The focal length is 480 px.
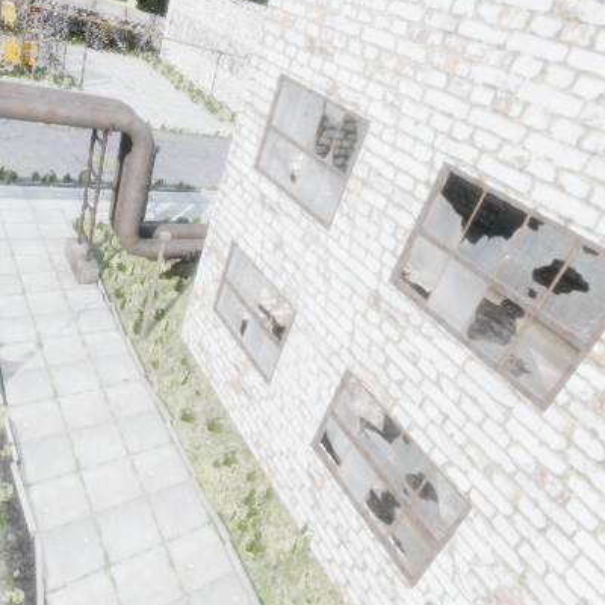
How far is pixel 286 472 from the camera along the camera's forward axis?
10.7 metres

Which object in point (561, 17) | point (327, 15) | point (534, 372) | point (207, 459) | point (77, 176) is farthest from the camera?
point (77, 176)

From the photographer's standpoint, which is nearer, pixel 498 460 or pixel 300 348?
pixel 498 460

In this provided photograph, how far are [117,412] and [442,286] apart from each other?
7.99 m

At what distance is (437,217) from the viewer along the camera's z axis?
15.6 metres

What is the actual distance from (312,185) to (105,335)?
22.9ft

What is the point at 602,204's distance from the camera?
213 inches

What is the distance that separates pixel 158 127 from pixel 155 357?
20644mm

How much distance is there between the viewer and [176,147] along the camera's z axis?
27.2 m

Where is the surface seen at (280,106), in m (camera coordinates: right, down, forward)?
(-0.48, -4.25, 10.00)

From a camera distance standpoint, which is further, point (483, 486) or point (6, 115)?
point (6, 115)

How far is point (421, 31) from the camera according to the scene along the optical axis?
6856 mm

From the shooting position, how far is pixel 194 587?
903 cm

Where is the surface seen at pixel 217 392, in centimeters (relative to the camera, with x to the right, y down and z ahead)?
(-222, 224, 1279)

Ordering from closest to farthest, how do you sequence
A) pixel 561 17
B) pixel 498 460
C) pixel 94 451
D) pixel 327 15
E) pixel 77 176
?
1. pixel 561 17
2. pixel 498 460
3. pixel 327 15
4. pixel 94 451
5. pixel 77 176

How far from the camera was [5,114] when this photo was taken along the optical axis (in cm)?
1059

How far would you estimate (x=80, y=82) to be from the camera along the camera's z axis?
98.6 ft

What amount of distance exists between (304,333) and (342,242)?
6.95ft

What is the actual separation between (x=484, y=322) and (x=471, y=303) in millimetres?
720

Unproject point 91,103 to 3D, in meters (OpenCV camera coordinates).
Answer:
(-5.72, -5.42, 12.42)

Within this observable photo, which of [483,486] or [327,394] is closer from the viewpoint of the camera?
[483,486]

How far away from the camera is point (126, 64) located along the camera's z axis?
41105 mm

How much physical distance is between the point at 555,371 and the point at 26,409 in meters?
10.9
